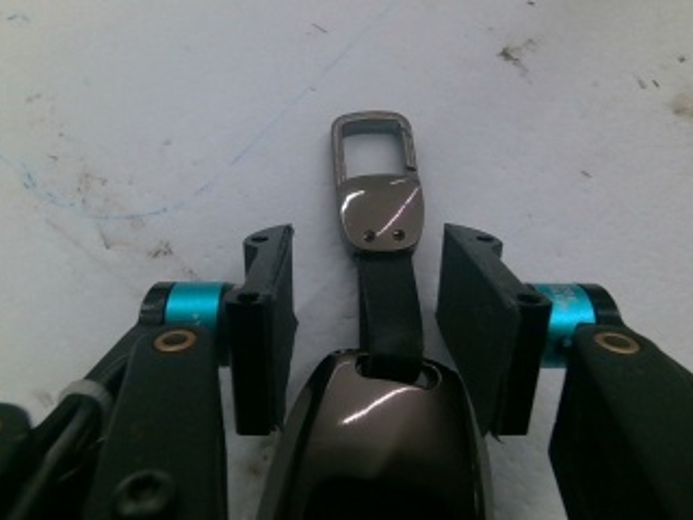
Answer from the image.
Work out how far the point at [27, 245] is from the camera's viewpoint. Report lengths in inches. approx. 4.5 inches
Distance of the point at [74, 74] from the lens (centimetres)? approx. 13.5 centimetres
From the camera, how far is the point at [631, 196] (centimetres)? approx. 12.6 centimetres
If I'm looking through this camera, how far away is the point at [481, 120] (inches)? approx. 5.2 inches
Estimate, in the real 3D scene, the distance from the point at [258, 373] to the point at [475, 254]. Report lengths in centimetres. approx. 4.4 centimetres
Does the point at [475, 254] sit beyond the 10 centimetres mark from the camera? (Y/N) N
